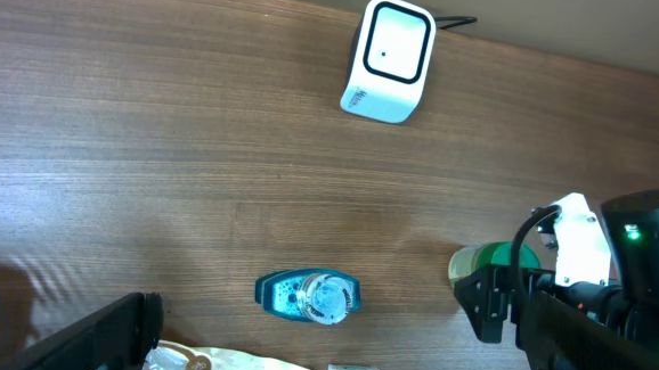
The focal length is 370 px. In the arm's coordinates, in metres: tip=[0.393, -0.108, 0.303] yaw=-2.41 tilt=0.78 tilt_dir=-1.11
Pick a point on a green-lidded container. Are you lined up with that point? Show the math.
Green-lidded container: at (472, 256)
Where the gripper would land if it went straight down: (257, 296)
Gap right in the picture ~ 0.228 m
Gap up in the picture ~ 0.045 m
Picture right, in the arm's axes = (cos(yaw), sin(yaw)) = (cos(-2.41), sin(-2.41)) = (-0.744, -0.668)
Picture up, in the arm's axes = (-sin(yaw), cos(yaw)) = (0.668, -0.744)
Move = gap right * picture right + gap up * picture up = 0.228 * (-0.744, -0.668) + 0.045 * (0.668, -0.744) = (-0.140, -0.186) m
New position = tip + move = (0.393, -0.108) + (-0.140, -0.186) = (0.253, -0.294) m
Length of the move = sqrt((-0.140)**2 + (-0.186)**2) = 0.233 m
Lined up (within 0.02 m)? 0.233 >= 0.02, so no
